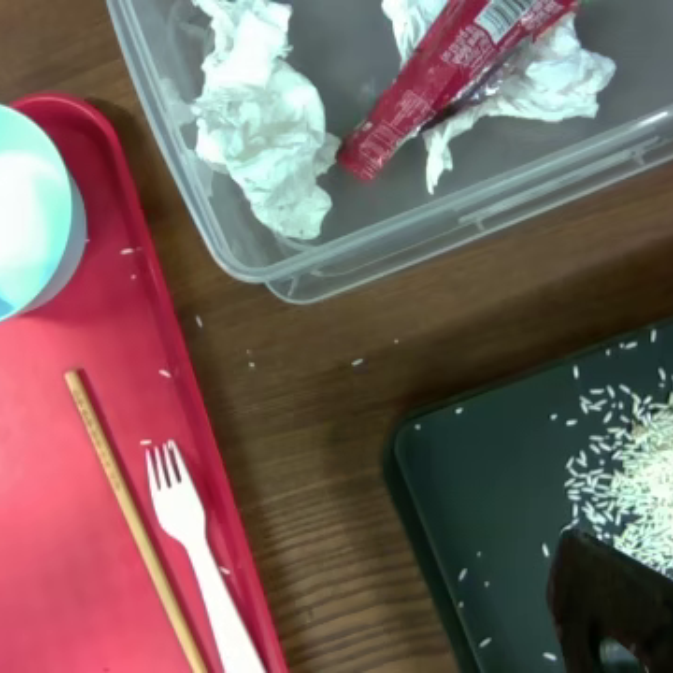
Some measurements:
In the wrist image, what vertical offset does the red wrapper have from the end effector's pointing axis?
Target offset 6.3 cm up.

